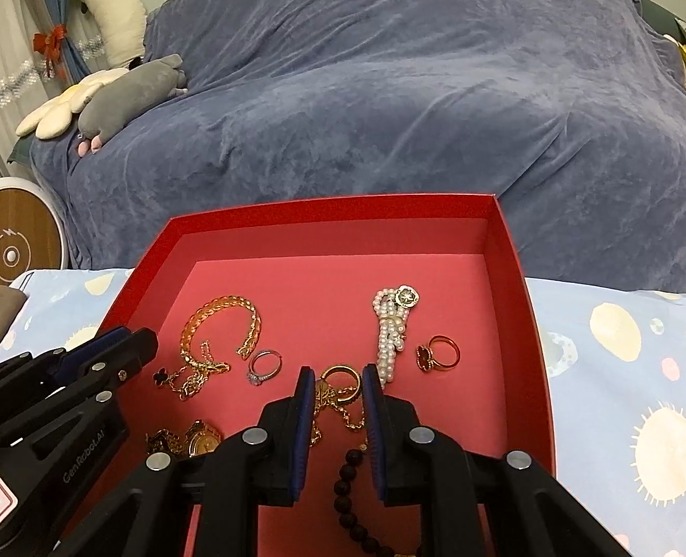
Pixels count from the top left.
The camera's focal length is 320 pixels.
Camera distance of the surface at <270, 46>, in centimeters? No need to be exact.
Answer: Around 79 cm.
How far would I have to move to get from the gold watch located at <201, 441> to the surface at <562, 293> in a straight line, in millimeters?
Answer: Around 244 mm.
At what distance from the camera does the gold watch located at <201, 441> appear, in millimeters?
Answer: Around 148 mm.
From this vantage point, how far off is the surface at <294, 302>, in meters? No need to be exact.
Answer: Around 0.21 m.
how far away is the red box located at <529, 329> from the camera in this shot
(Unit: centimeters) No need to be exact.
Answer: Around 12 cm.
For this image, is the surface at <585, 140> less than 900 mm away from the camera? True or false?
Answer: True.
